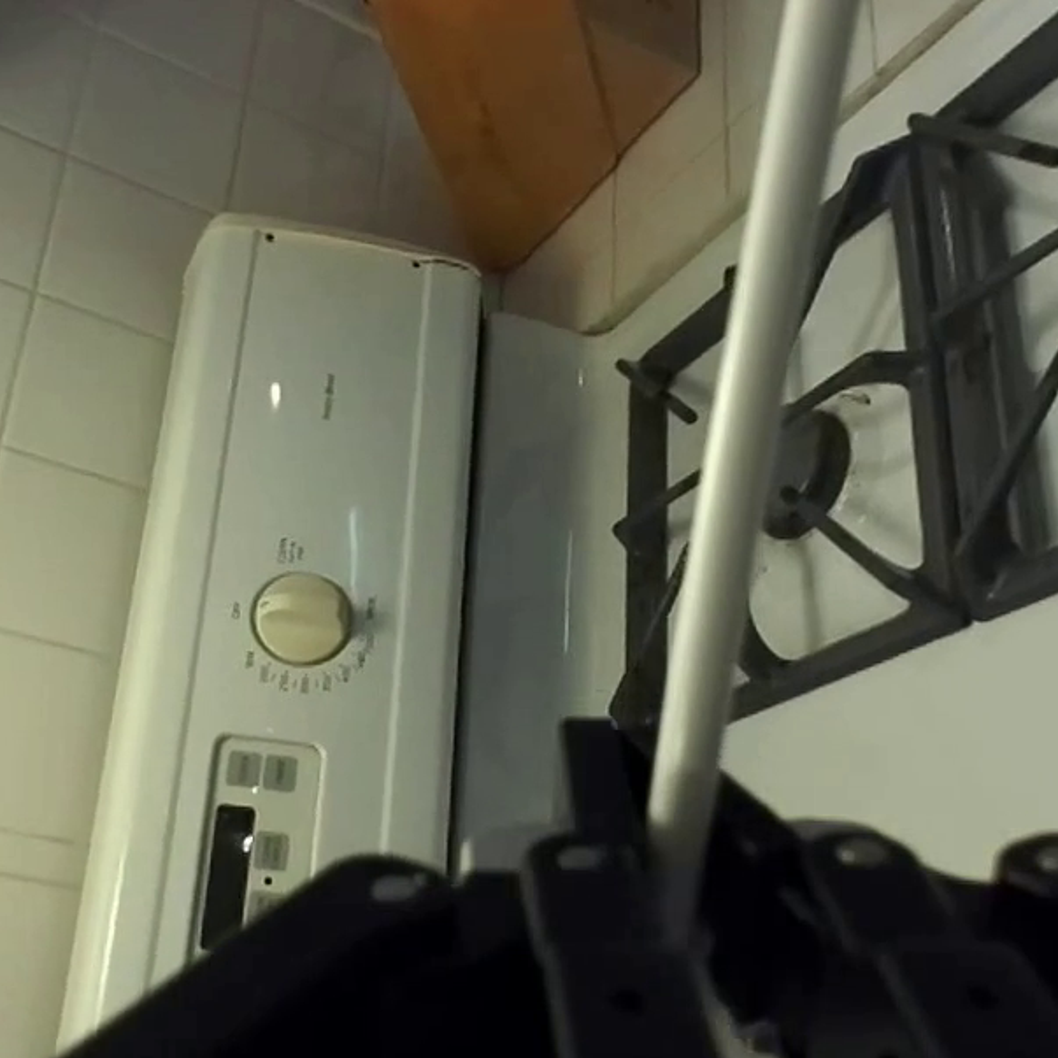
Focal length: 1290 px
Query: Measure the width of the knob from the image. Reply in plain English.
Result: Around 2.0in, I'd say.
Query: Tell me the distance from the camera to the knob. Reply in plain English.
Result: Roughly 26.4in.
